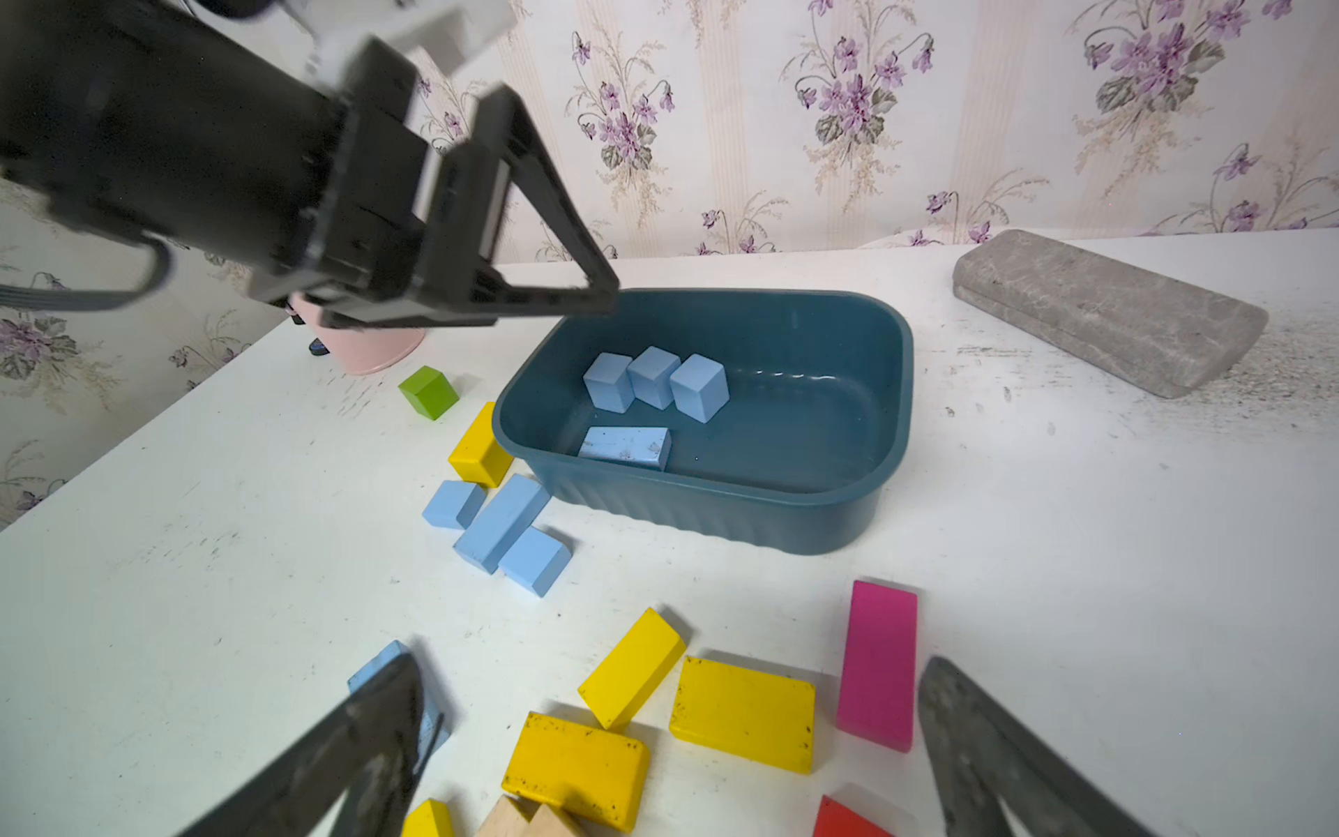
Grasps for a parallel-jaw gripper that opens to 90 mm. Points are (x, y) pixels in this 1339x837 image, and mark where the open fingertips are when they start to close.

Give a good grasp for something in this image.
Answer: [[820, 645], [939, 683]]

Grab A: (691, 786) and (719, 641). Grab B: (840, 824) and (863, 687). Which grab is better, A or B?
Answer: A

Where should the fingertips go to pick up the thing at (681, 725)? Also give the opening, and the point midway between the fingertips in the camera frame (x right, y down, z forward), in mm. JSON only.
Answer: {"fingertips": [[734, 791], [753, 654]], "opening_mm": 53, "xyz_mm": [32, 127, 213]}

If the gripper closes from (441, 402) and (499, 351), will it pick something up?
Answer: No

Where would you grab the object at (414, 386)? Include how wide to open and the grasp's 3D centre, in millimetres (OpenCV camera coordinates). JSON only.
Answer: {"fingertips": [[399, 429], [464, 374]], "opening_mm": 74, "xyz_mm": [-221, -13, 432]}

